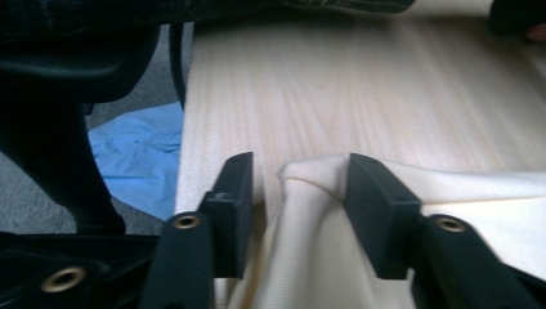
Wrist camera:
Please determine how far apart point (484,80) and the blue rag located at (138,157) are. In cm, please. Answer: approximately 92.7 cm
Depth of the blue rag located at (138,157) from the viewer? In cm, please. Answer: approximately 89.8 cm
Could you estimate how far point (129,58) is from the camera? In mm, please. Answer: approximately 134 mm
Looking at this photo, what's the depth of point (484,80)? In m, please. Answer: approximately 0.154 m
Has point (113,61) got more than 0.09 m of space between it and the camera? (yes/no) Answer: yes
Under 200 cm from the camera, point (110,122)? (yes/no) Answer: yes
